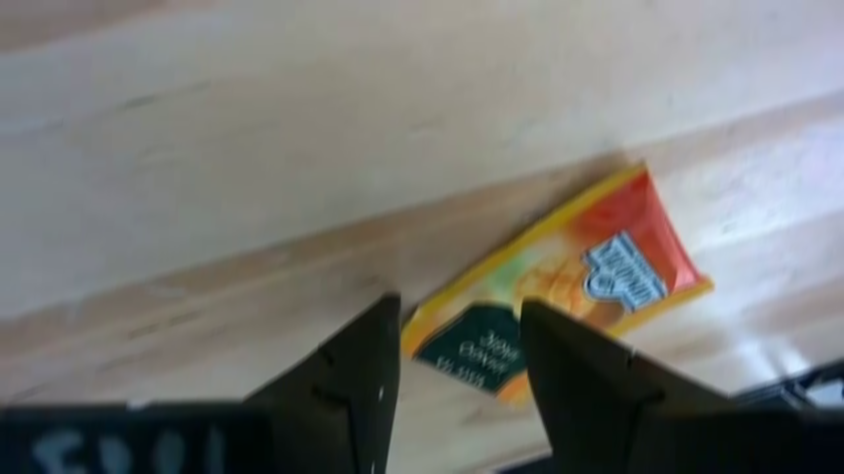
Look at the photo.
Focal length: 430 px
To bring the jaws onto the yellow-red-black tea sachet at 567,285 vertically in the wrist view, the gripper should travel 0.2 inches up.
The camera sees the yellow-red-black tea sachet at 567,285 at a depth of 4.5 inches.
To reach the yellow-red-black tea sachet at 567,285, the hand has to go right.
